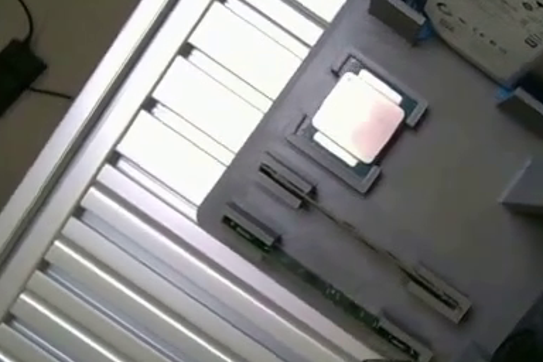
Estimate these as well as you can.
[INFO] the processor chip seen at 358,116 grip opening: 4.2 centimeters
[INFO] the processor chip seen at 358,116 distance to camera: 31.4 centimeters
